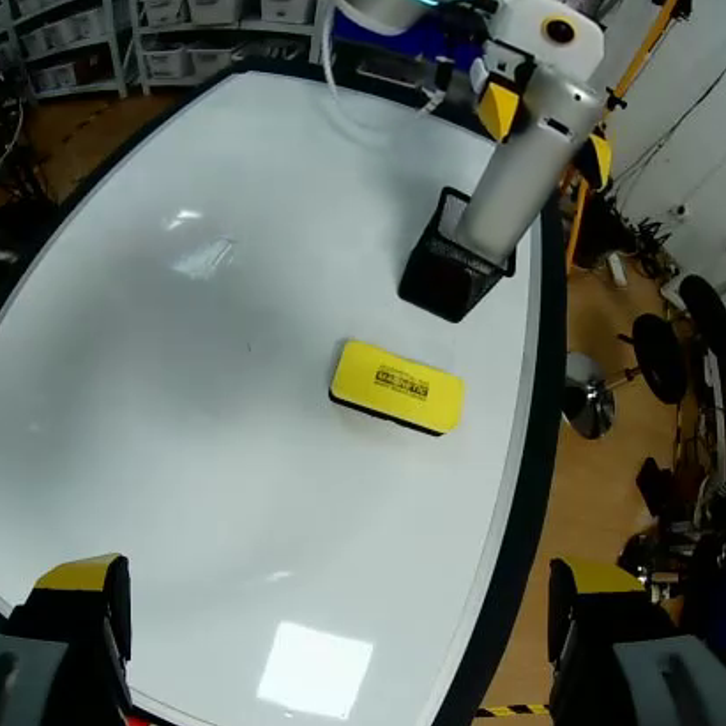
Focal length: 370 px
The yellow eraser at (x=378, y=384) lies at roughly 29.9 centimeters from the camera.
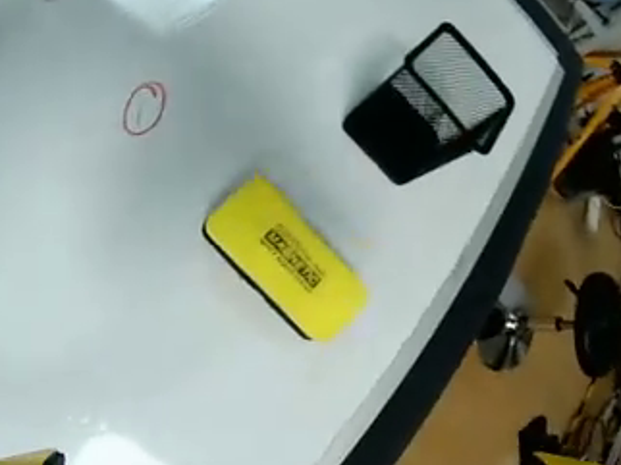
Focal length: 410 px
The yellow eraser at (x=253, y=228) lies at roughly 24.5 centimeters from the camera.
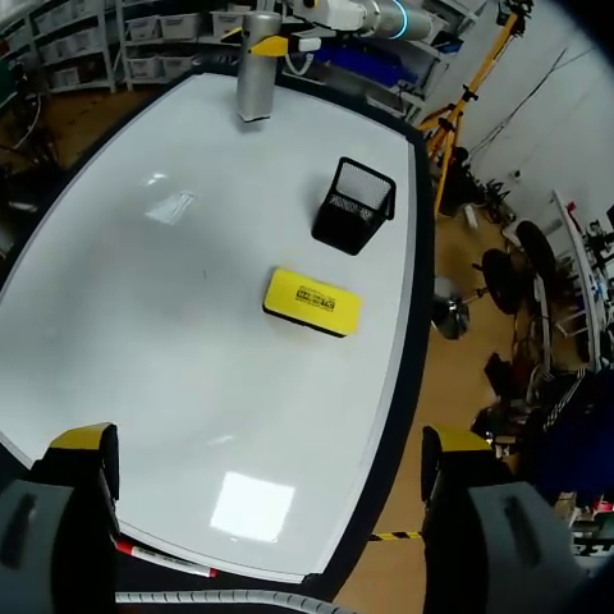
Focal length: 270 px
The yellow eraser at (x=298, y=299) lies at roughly 29.9 centimeters from the camera.
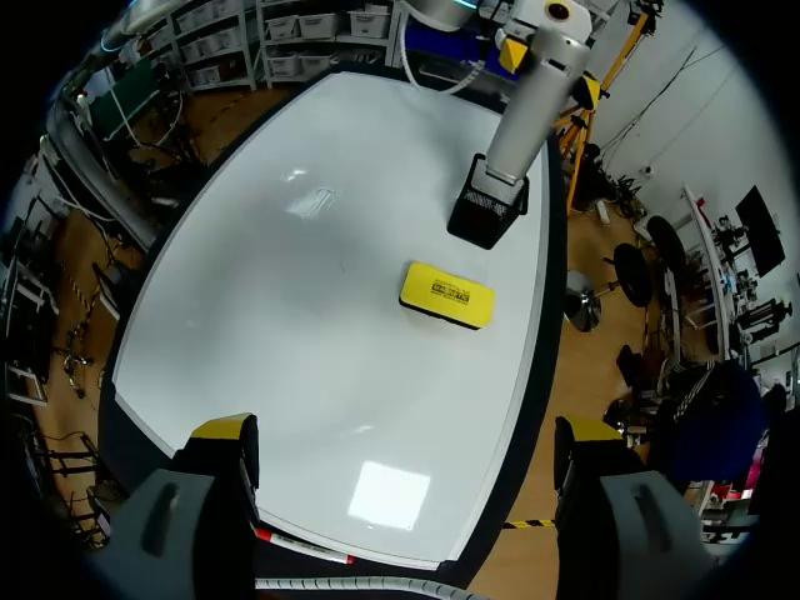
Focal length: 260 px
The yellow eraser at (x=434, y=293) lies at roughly 29.9 centimeters from the camera.
